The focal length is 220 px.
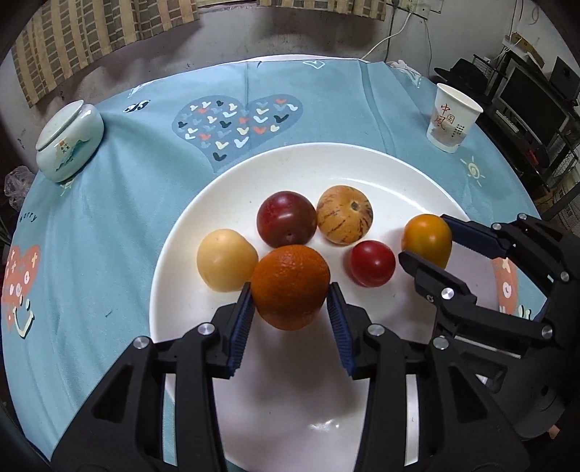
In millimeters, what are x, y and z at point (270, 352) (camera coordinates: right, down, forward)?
(-12, 78, 127)

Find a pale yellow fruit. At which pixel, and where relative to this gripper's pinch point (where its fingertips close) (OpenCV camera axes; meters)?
[227,260], offset (-0.036, -0.018, -0.006)

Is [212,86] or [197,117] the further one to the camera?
[212,86]

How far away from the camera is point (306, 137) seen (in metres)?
0.231

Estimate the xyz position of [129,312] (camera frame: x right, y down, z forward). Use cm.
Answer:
(-12.7, 6.5, 13.4)

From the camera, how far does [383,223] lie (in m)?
0.174

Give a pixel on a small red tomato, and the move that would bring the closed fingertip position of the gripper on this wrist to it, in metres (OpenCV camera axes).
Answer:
(372, 263), offset (0.053, -0.014, 0.003)

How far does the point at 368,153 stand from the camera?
180mm

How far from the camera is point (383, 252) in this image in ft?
0.442

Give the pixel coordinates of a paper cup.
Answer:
[453,118]

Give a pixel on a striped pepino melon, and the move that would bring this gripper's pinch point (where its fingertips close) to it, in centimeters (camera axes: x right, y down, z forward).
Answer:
[344, 214], offset (3.6, -4.5, 1.1)

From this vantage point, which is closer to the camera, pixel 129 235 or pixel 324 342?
pixel 324 342

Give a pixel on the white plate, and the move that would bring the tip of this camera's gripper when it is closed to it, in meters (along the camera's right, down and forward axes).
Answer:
[363, 163], offset (0.064, -0.093, 0.052)

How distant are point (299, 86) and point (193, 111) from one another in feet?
0.512

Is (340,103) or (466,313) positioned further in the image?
(340,103)

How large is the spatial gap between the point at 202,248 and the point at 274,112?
0.204m

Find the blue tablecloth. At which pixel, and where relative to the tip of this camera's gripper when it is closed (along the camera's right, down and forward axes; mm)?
(109, 236), offset (-175, -29, 34)

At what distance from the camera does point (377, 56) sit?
27.61 inches

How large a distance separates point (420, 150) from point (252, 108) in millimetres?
221

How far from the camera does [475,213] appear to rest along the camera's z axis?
0.191 m

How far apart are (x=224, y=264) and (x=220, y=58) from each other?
0.901 meters

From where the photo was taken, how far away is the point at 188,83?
0.296 m

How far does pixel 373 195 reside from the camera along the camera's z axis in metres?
0.182
